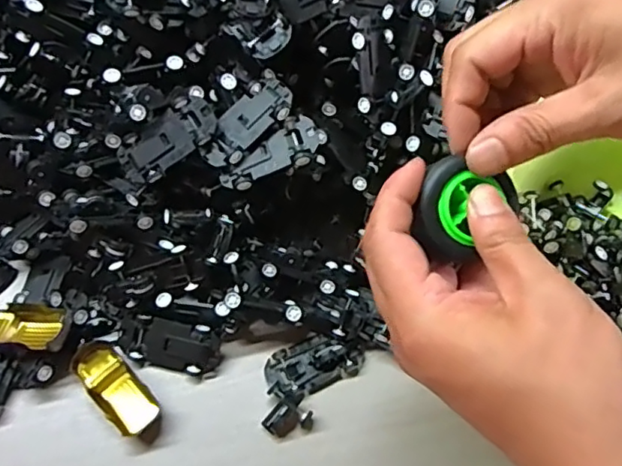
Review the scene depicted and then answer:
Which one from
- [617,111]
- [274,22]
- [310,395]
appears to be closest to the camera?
[617,111]

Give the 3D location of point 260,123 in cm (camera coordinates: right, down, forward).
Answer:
(-3.0, -6.6, 35.6)

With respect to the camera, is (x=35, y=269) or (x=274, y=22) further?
(x=35, y=269)

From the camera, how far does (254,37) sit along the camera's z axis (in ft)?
1.15

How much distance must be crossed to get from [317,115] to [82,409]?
0.782ft

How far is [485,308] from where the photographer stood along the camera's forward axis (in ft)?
0.74

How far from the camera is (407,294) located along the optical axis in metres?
0.23

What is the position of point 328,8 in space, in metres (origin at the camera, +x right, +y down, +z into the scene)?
(0.011, -0.135, 0.350)

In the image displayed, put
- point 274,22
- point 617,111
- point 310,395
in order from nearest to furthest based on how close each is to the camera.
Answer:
point 617,111, point 274,22, point 310,395

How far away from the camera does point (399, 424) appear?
0.39 m

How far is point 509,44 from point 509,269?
0.10 m

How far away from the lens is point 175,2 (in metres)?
0.35

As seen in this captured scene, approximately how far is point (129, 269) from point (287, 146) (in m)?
0.12

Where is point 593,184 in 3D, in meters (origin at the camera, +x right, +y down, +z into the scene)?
(0.207, -0.036, 0.428)

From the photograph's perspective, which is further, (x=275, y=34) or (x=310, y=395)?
(x=310, y=395)

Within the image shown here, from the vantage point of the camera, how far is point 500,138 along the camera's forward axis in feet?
0.84

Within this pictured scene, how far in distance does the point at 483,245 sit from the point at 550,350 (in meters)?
0.06

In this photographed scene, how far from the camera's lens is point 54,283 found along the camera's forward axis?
1.291 feet

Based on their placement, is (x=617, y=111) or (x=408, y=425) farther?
(x=408, y=425)

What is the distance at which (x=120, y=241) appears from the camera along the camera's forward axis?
37.1 centimetres

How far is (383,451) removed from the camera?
1.246 feet

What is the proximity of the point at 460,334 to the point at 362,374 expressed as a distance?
18.7cm

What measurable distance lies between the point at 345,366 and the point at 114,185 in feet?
0.62
